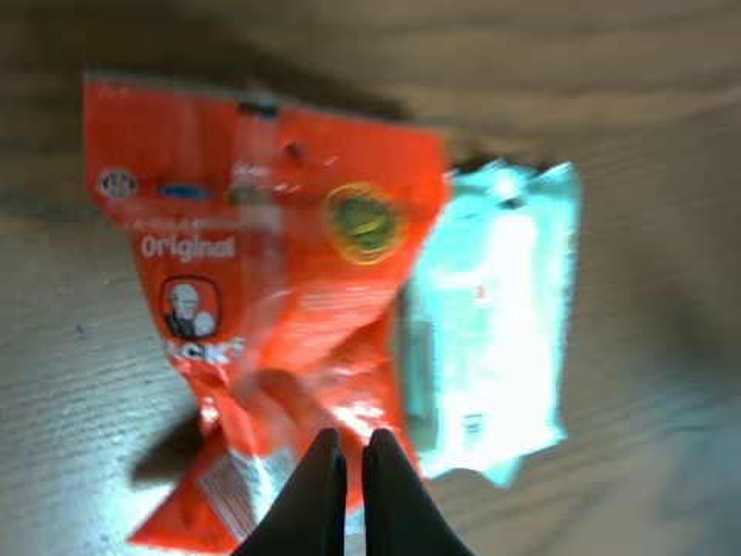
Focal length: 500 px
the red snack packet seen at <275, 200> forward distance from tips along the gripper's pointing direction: 7.1 centimetres.
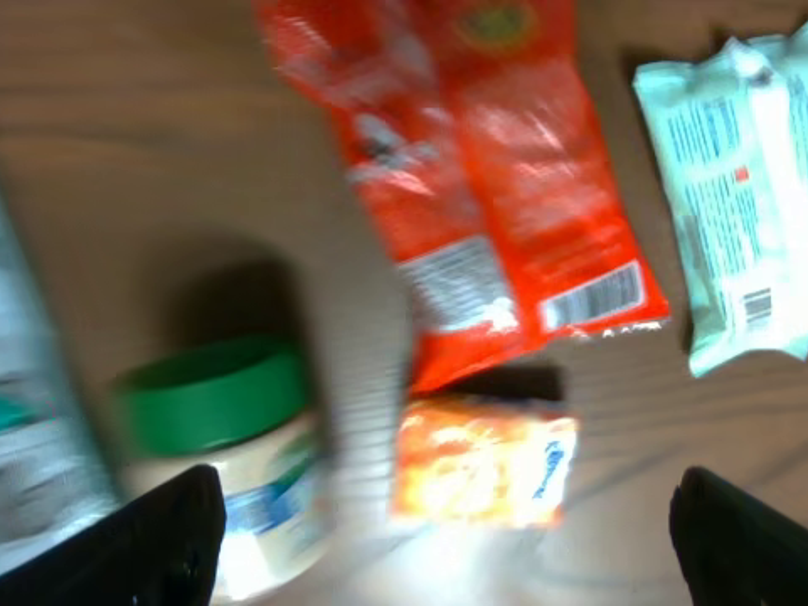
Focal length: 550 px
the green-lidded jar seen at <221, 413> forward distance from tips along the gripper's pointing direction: 7.4 centimetres.
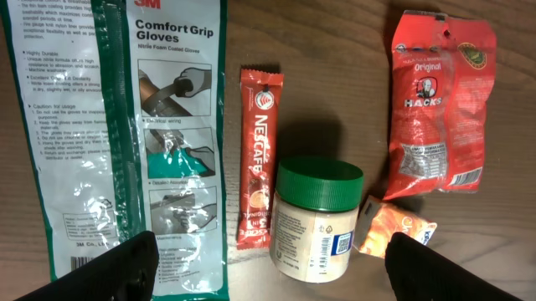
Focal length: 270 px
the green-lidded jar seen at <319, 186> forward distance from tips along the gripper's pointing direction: 8.3 centimetres.
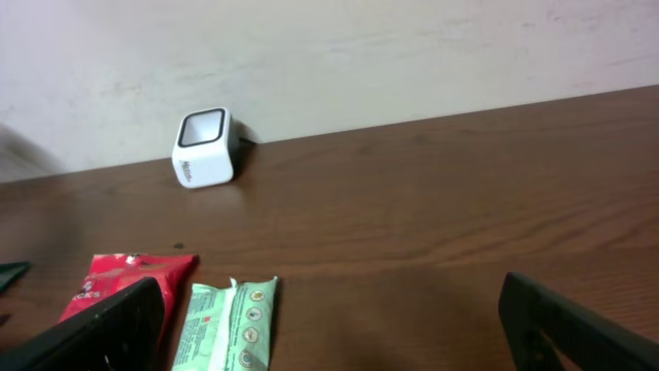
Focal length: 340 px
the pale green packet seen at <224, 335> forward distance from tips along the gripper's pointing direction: 11.0 centimetres.
